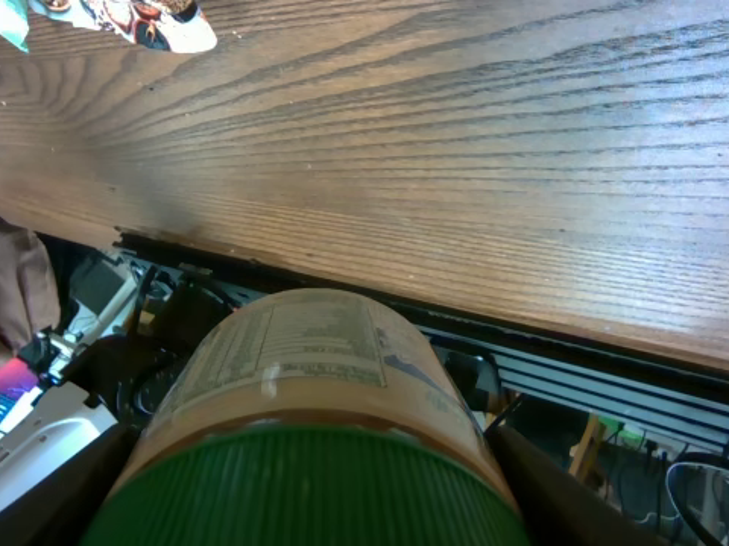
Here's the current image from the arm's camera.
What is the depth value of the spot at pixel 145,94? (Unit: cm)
29.5 centimeters.
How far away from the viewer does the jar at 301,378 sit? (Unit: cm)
Depth: 7.7 centimeters.
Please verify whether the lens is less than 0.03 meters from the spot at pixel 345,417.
no
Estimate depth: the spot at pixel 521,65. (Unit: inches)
The camera is 6.9 inches from the spot at pixel 521,65.
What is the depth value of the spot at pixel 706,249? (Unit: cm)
Approximately 20.6 centimeters.
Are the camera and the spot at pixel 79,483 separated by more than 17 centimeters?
no
